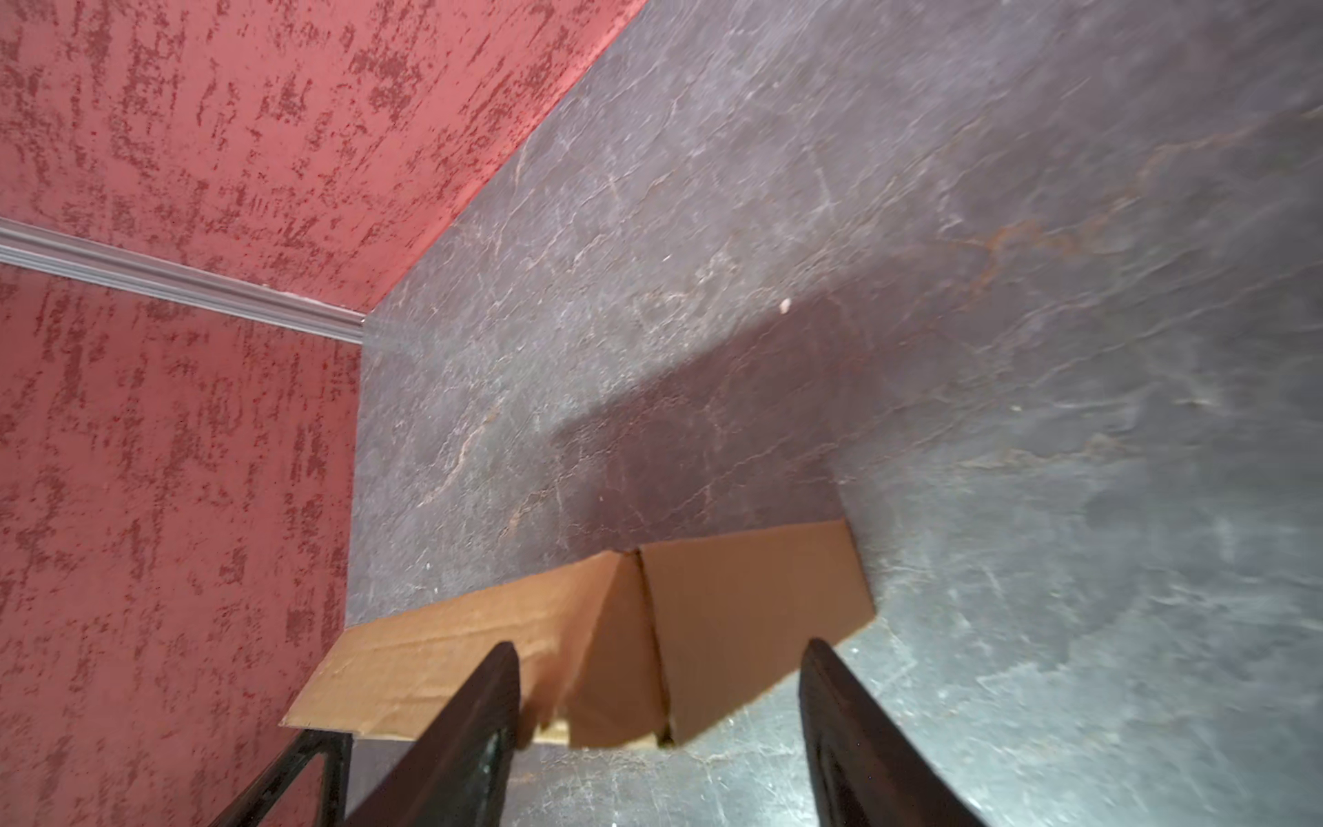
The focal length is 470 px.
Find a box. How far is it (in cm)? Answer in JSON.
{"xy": [654, 635], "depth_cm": 10.9}
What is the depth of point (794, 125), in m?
0.264
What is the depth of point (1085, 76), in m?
0.181
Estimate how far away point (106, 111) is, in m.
0.418
